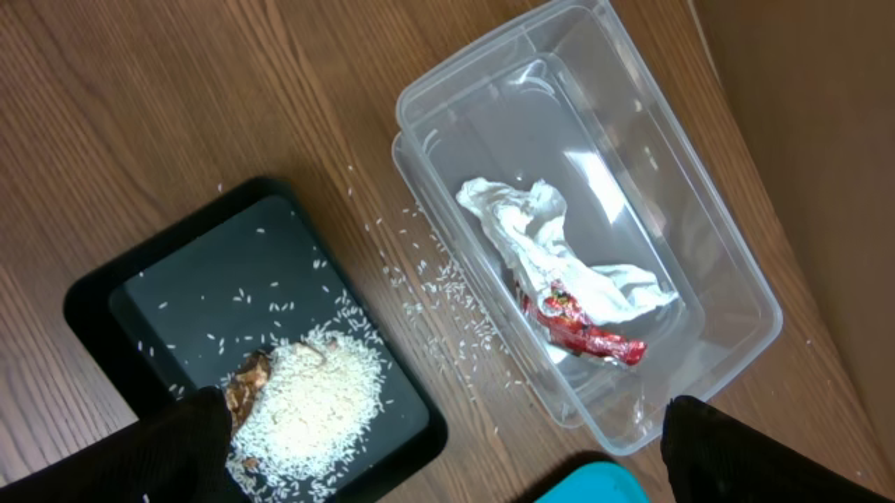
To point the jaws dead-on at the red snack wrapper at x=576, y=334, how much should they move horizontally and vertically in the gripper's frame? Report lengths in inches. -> Move the gripper 4.4 inches to the right and 6.7 inches down.
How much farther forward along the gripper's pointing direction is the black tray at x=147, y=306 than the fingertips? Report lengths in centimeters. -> Roughly 24.2 centimeters.
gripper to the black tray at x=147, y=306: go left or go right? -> It's left for the black tray at x=147, y=306.
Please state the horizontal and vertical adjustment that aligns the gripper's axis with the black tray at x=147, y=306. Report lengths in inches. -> The in-plane displacement from the gripper axis to the black tray at x=147, y=306 amounts to 9.8 inches to the left and 5.1 inches down.
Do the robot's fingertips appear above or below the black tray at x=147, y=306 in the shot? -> The robot's fingertips appear below the black tray at x=147, y=306 in the shot.
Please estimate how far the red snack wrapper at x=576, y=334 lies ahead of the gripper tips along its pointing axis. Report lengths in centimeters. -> About 25.9 centimeters.
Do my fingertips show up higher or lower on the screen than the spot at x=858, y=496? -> The fingertips are higher in the image.
